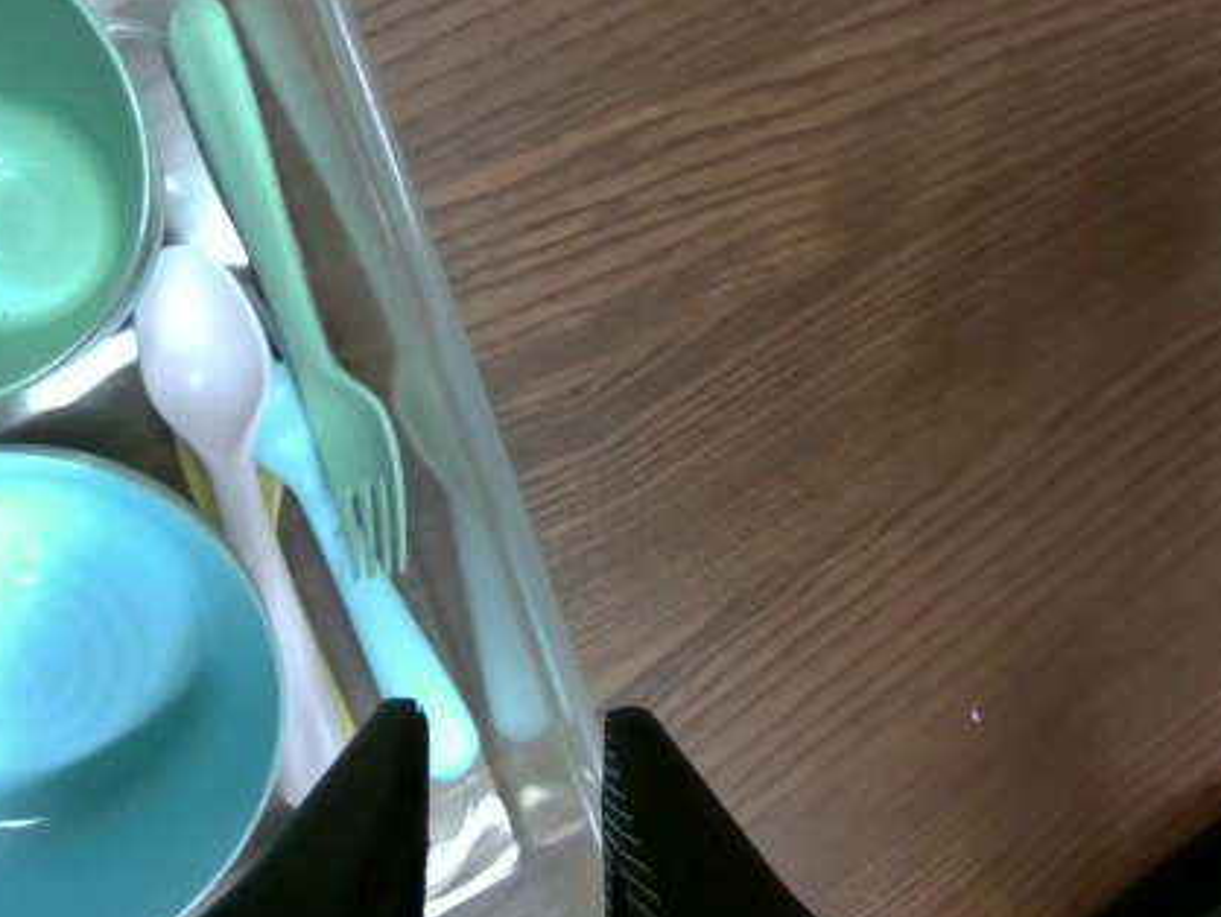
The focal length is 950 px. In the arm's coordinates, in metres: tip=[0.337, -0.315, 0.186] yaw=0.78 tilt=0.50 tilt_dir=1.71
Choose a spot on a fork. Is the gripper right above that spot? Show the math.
Fork: pixel (351, 421)
Where the gripper would land: (314, 486)
Error right in the picture ~ 0.011 m
Error up in the picture ~ 0.018 m
Picture right, in the arm's axes = (cos(yaw), sin(yaw)) = (cos(0.78), sin(0.78)) = (0.711, 0.703)
Picture up, in the arm's axes = (-sin(yaw), cos(yaw)) = (-0.703, 0.711)
Move = error right * picture right + error up * picture up = 0.011 * (0.711, 0.703) + 0.018 * (-0.703, 0.711) = (-0.005, 0.021) m
Goal = tip + move = (0.337, -0.315) + (-0.005, 0.021) = (0.332, -0.294) m
Distance to move = sqrt((-0.005)**2 + 0.021**2) = 0.022 m
Lined up (within 0.02 m)? 0.022 >= 0.02, so no
